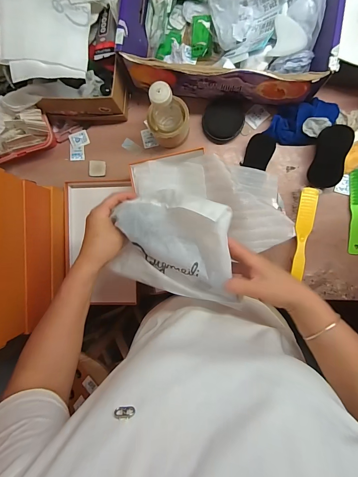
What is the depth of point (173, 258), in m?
0.366
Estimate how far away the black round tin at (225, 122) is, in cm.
64.4
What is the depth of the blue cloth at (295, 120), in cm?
61.8
